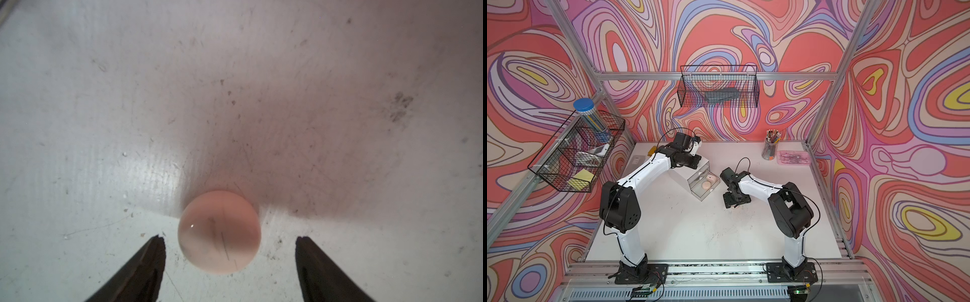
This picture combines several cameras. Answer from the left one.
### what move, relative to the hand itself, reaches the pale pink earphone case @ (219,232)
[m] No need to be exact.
left 0.01, then up 0.01, then forward 0.00

